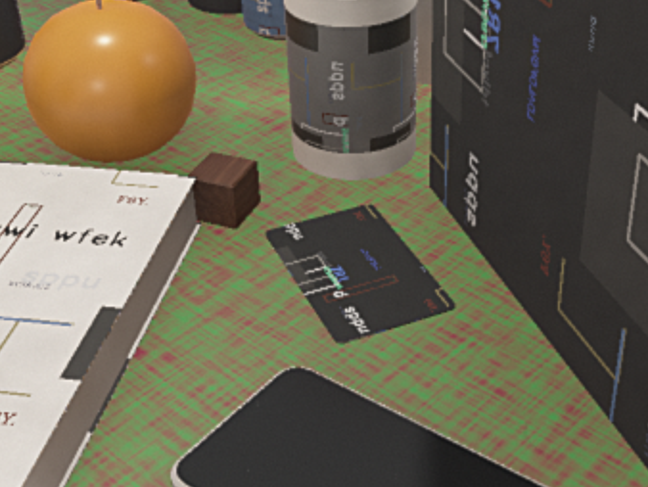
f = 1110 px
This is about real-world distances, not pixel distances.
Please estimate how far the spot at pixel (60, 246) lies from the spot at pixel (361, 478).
16.6 centimetres.
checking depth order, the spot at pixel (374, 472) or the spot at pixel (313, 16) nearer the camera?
The spot at pixel (374, 472).
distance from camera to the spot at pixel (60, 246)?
45.8 centimetres.
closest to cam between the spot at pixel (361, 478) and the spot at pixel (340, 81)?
The spot at pixel (361, 478).
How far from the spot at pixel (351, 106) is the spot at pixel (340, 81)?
1.4 centimetres.
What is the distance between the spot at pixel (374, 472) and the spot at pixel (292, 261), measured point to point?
13.4 centimetres.
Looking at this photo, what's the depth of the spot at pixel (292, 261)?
48.6 centimetres.
